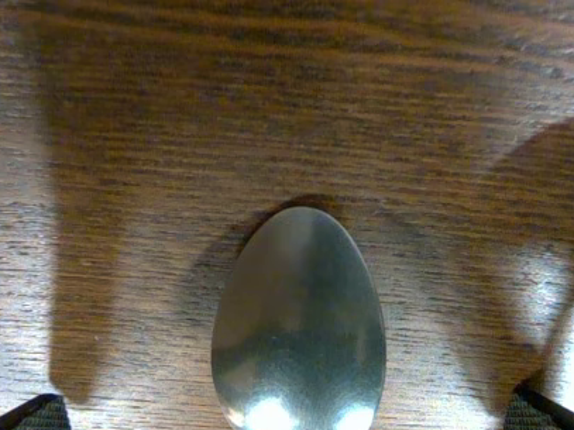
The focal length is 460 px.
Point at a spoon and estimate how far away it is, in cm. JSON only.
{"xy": [299, 343], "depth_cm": 7.0}
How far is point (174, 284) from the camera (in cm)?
7.7
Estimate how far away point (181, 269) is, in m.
0.076
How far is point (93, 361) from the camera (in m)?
0.090
